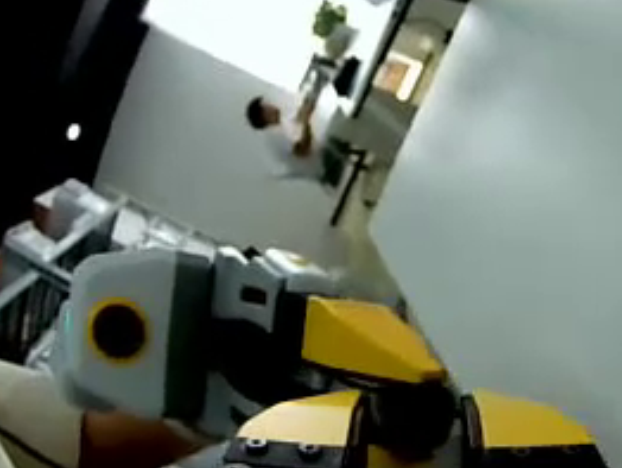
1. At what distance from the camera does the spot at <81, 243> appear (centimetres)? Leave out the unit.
275.8
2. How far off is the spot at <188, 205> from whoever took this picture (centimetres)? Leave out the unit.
468.2
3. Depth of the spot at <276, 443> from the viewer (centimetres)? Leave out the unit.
8.6
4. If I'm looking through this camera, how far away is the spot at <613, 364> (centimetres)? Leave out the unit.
24.0
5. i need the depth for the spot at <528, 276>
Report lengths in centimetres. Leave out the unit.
35.5
